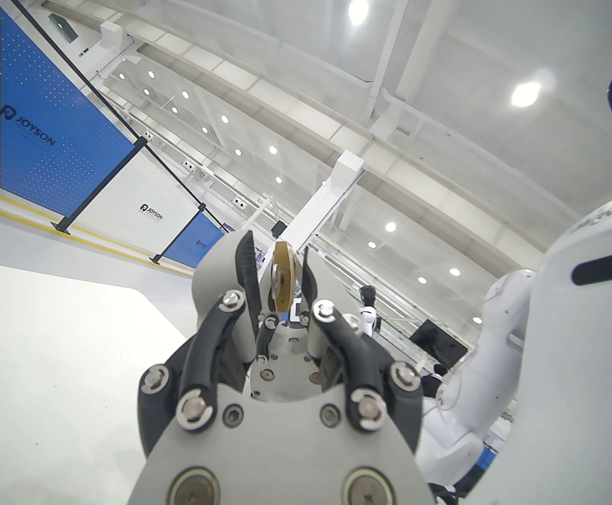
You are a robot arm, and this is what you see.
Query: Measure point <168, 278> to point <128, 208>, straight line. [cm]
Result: Around 108.6 centimetres
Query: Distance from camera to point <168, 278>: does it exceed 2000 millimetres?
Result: Yes
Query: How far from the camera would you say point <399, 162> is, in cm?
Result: Around 629.1 centimetres
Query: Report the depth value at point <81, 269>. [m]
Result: Around 1.731 metres
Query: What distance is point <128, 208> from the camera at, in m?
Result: Around 2.523 metres
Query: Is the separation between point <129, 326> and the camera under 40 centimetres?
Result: No
